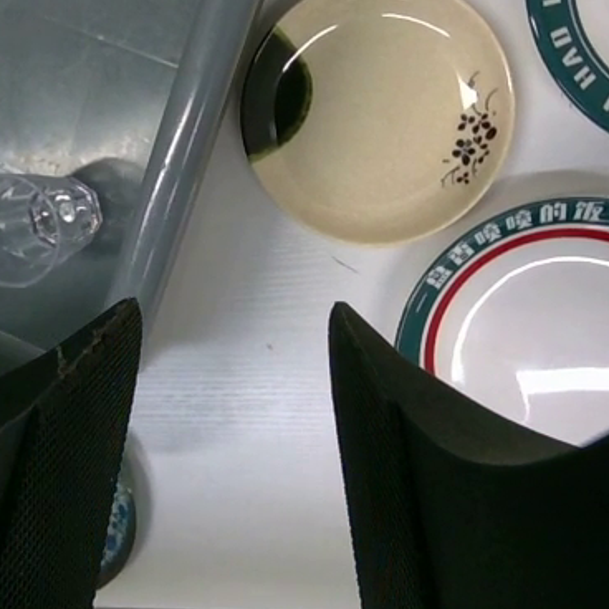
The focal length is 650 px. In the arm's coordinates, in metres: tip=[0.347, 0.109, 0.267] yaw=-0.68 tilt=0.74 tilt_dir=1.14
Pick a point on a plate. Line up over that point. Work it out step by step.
Plate: at (378, 110)
Where the gripper would land: (340, 200)
Gap right in the image: about 0.020 m
Gap up in the image: about 0.053 m
Image right, in the arm's axes = (cos(yaw), sin(yaw)) = (cos(-0.68), sin(-0.68)) = (0.778, -0.629)
Image up, in the arm's axes = (-sin(yaw), cos(yaw)) = (0.629, 0.778)
Move = gap right * image right + gap up * image up = 0.020 * (0.778, -0.629) + 0.053 * (0.629, 0.778) = (0.049, 0.029) m
Target = tip + move = (0.347, 0.109) + (0.049, 0.029) = (0.396, 0.138) m
Distance to move = sqrt(0.049^2 + 0.029^2) = 0.057 m
Lined up already (within 0.02 m)? 0.057 >= 0.02, so no
